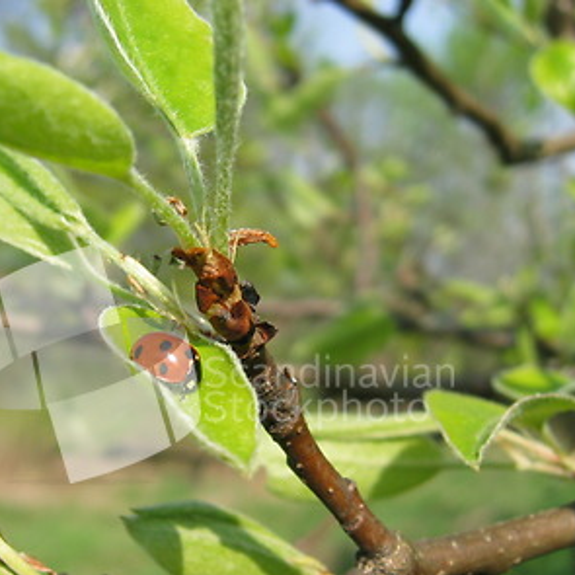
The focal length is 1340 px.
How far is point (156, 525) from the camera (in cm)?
15.7
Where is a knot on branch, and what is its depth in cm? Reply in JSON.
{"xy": [225, 299], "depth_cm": 12.1}
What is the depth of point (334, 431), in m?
0.172
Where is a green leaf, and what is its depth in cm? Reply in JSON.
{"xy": [221, 548], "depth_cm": 15.6}
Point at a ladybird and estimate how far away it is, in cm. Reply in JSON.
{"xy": [168, 359], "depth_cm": 12.9}
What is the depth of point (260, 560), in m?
0.158
